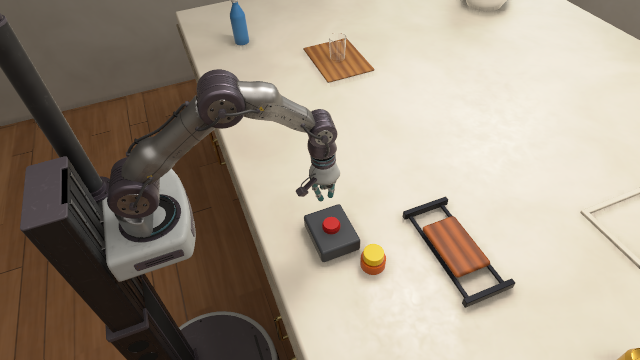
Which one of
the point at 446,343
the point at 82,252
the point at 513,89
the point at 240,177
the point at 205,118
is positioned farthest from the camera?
the point at 513,89

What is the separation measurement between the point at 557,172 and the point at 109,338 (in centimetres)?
142.3

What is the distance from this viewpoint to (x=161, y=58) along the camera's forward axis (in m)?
3.317

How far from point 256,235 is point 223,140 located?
430mm

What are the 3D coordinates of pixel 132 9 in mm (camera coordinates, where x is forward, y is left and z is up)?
(3007, 1293, 1176)

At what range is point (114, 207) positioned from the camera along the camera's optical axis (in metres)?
0.916

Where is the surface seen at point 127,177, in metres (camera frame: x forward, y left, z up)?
(0.896, 0.395, 0.005)

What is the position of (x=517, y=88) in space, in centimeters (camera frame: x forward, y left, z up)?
(175.1, -79.3, 36.7)

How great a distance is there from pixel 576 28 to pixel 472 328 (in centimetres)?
167.3

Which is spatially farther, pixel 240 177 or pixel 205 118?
pixel 240 177

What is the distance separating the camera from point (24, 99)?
864 millimetres

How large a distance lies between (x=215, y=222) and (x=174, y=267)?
341 mm

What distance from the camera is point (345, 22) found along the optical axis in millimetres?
2181

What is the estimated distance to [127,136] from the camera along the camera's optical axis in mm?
3072

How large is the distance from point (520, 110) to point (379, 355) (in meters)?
1.106

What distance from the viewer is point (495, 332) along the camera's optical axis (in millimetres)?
1074

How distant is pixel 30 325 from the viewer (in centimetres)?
212.3

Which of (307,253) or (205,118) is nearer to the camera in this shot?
(205,118)

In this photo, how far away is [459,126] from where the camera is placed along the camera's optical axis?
160.6cm

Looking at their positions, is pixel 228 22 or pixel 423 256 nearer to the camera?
pixel 423 256

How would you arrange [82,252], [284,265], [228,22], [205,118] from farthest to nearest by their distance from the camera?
[228,22]
[284,265]
[82,252]
[205,118]

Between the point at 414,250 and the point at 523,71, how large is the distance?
1.056 metres

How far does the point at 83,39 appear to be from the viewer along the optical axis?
3.019 m
